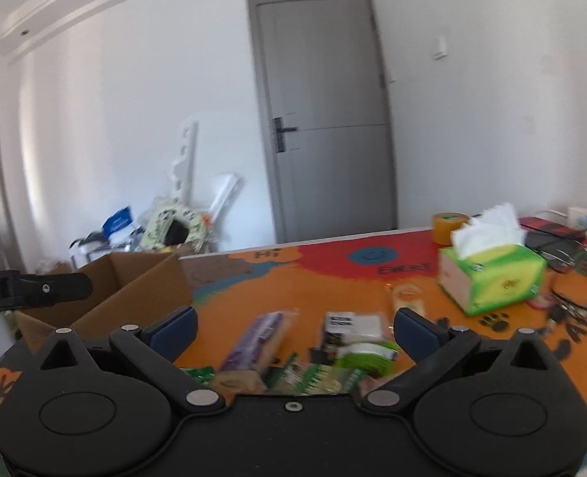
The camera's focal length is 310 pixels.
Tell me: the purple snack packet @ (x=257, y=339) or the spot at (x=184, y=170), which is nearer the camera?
The purple snack packet @ (x=257, y=339) is the nearer one.
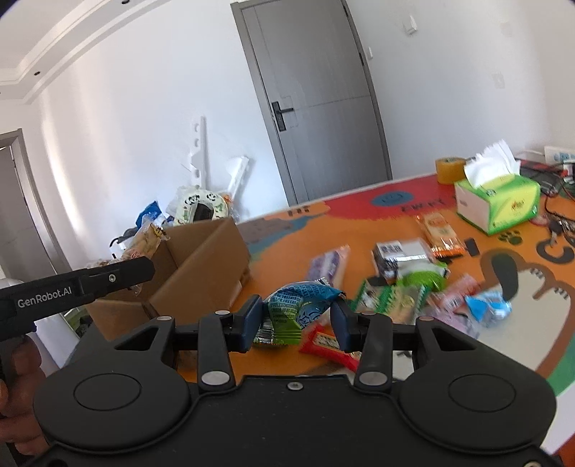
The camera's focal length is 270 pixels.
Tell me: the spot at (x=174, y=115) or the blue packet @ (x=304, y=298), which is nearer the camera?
The blue packet @ (x=304, y=298) is the nearer one.
